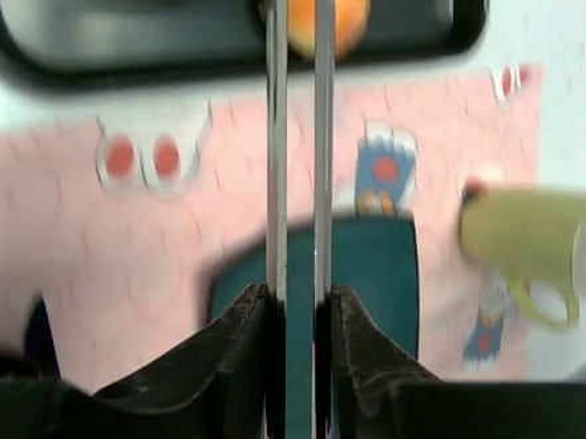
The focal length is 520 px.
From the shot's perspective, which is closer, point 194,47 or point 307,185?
point 194,47

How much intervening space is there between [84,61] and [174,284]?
0.13 m

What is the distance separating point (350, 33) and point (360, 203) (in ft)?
0.41

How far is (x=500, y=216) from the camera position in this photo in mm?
424

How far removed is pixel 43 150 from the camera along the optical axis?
26.2 centimetres

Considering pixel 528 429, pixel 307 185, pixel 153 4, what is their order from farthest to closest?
pixel 307 185
pixel 153 4
pixel 528 429

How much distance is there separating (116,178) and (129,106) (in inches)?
1.52

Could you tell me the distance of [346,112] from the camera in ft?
1.20

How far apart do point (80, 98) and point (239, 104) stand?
9.0 cm

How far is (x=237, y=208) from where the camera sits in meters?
0.33

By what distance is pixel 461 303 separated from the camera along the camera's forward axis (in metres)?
0.48

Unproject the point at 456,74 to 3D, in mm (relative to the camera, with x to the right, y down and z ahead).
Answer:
(133, -117, 421)

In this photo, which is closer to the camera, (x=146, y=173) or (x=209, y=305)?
(x=146, y=173)

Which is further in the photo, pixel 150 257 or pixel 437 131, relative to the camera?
pixel 437 131

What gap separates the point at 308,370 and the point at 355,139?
304mm

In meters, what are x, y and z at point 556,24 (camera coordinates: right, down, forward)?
(0.251, -0.186, 0.489)

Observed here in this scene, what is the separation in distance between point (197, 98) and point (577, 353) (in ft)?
1.97

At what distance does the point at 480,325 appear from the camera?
0.51 meters

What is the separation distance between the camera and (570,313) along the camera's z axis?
41.1 cm

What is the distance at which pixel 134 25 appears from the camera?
0.28 m

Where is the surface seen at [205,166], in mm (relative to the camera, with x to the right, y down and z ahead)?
(-51, -31, 312)

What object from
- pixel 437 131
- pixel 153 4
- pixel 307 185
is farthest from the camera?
pixel 437 131

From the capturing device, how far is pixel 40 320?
0.902 ft
